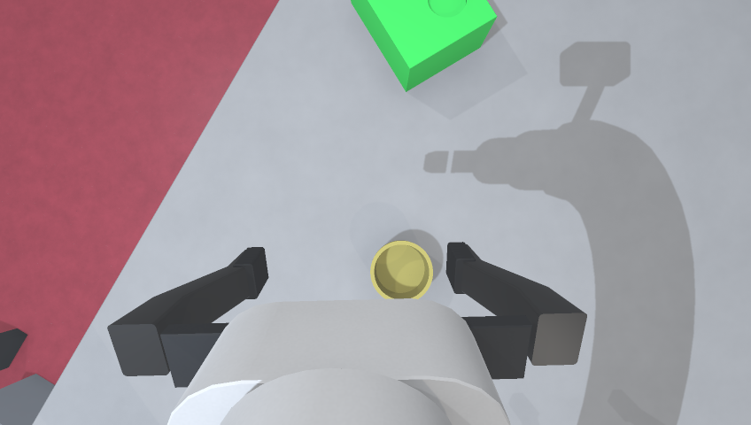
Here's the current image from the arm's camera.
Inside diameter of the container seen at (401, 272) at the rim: 6.3 centimeters
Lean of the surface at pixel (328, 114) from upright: 90 deg
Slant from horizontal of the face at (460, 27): 0 deg
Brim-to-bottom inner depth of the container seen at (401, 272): 3.1 centimeters
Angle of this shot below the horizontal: 88 deg
